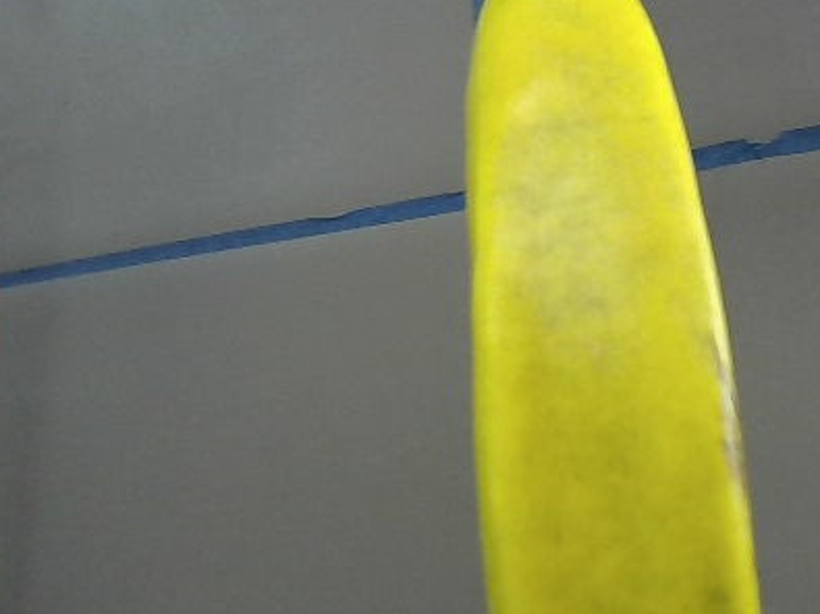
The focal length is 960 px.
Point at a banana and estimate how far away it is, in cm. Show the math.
Location: (617, 540)
Endpoints: (476, 366), (726, 338)
Span in pixels = √((726 − 476)² + (366 − 338)²) = 252 px
Actual span ≈ 3.3 cm
Depth = focal length × actual span / span in pixels = 960 × 3.3 / 252 = 12.6 cm
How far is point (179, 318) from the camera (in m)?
0.546
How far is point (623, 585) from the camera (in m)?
0.114
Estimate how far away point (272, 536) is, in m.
0.492
